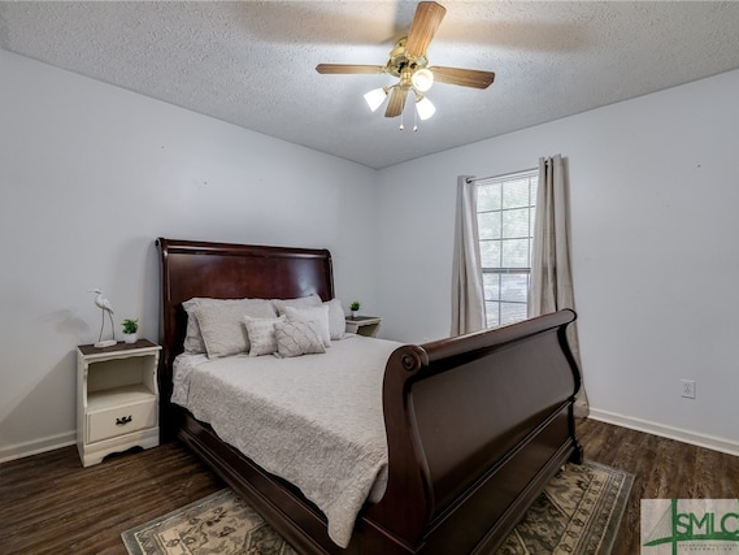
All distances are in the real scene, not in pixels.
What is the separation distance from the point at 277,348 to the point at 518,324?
1.69 m

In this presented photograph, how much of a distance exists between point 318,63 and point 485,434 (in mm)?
2380

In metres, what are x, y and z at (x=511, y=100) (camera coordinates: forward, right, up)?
(2.91, 1.12, 1.40)

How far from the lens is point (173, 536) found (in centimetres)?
163

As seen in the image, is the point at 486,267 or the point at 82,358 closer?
the point at 82,358

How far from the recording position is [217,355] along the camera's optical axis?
8.28 ft

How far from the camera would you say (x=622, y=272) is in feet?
9.76

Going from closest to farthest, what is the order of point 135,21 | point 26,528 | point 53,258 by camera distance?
point 26,528 < point 135,21 < point 53,258

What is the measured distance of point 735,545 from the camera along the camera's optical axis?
1.69 m

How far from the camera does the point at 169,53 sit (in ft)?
7.45

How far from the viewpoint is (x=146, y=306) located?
9.15 ft

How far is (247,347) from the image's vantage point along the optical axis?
266cm

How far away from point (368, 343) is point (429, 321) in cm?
127

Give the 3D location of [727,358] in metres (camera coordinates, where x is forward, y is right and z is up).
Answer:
(2.56, 2.46, -0.55)

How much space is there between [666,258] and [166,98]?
406 centimetres

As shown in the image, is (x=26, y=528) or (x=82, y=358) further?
(x=82, y=358)

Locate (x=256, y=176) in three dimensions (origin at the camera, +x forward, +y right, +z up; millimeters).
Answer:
(3503, -1112, 991)

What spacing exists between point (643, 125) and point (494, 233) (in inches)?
55.8

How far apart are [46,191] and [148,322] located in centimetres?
112

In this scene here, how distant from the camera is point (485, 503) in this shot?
1.48 m

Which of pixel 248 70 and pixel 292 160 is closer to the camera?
pixel 248 70

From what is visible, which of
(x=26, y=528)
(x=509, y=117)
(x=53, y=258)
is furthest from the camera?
(x=509, y=117)

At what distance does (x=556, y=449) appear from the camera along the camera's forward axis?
2.16 m
